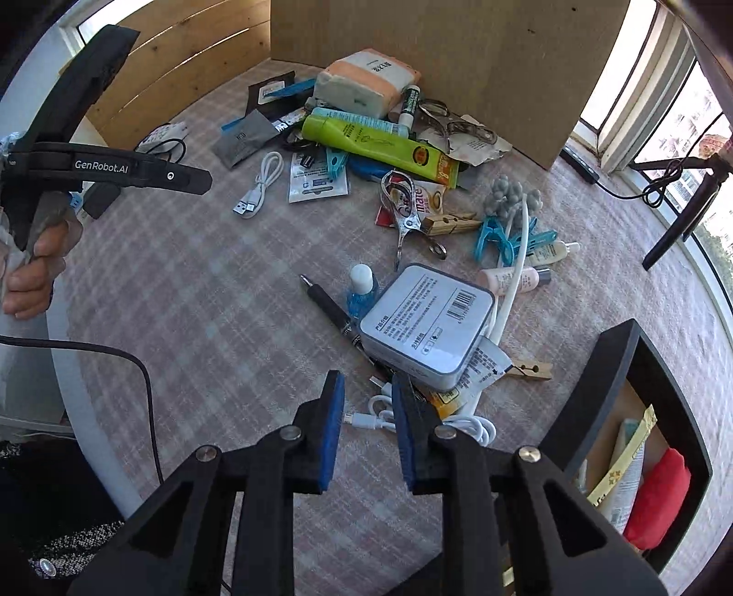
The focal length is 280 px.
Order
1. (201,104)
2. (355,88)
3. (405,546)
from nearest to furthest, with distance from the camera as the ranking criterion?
1. (405,546)
2. (355,88)
3. (201,104)

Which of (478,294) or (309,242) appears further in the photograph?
(309,242)

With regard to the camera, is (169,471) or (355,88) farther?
(355,88)

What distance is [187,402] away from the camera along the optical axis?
0.186 meters

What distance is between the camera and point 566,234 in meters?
0.222

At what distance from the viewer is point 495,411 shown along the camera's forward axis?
0.176m

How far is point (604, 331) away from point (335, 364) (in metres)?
0.233

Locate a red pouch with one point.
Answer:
(659, 494)

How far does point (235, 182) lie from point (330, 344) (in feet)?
0.665

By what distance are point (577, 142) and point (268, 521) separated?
48.3 centimetres

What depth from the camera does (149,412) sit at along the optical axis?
7.16 inches

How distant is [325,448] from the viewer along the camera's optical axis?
2.95 inches

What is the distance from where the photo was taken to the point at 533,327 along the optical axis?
0.642ft

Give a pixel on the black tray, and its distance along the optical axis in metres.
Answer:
[591, 394], 0.149 metres

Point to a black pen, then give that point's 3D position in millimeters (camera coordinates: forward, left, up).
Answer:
(331, 309), at (198, 25, -3)

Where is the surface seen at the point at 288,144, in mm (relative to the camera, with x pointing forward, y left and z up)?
(247, 80, 164)

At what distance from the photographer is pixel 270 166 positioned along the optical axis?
0.849ft

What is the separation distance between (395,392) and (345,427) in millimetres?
93

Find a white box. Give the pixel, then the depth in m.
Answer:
(425, 323), 0.159 m

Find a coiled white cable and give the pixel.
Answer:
[462,424]

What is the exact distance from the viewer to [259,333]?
0.663 feet

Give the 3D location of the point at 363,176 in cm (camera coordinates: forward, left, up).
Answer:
(24.0, 0.4, 11.7)

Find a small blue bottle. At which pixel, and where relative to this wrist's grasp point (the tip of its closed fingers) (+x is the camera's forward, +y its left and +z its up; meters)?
(362, 291), offset (0.036, 0.004, 0.045)
